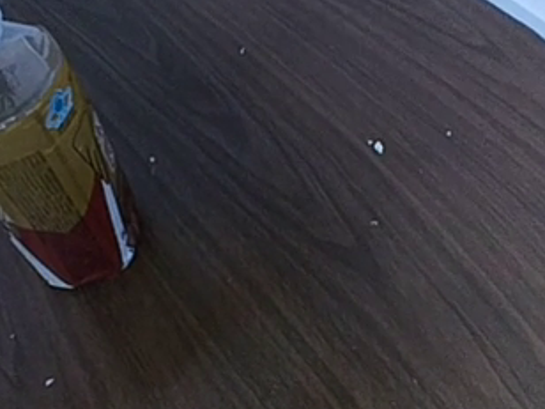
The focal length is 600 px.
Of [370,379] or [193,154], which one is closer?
[370,379]

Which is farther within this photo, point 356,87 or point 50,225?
point 356,87

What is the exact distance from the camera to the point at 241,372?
11.68 inches

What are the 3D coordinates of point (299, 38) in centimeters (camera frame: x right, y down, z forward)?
(2.1, -12.1, 42.9)

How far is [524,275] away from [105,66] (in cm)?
32.1

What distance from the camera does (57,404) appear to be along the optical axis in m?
0.291

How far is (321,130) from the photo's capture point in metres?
0.380

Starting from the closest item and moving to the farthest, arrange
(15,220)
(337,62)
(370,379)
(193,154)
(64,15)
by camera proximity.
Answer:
(15,220) → (370,379) → (193,154) → (337,62) → (64,15)

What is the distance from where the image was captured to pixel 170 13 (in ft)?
1.497

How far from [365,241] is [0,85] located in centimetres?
20.9

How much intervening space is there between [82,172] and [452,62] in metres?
0.272

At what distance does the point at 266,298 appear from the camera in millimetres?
319

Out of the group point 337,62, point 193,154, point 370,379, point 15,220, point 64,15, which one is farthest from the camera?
point 64,15

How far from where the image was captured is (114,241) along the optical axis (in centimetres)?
30.7

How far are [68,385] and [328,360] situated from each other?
0.138 meters

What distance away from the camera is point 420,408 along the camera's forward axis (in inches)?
11.06

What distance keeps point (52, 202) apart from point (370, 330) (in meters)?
0.171

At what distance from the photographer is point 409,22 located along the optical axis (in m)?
0.433

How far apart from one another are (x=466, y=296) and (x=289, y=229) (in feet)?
0.348

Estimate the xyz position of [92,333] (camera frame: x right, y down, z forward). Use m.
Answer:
(-0.097, 0.071, 0.313)

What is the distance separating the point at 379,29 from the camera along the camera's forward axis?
0.430 metres

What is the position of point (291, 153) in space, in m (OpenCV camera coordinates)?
(0.012, -0.032, 0.372)
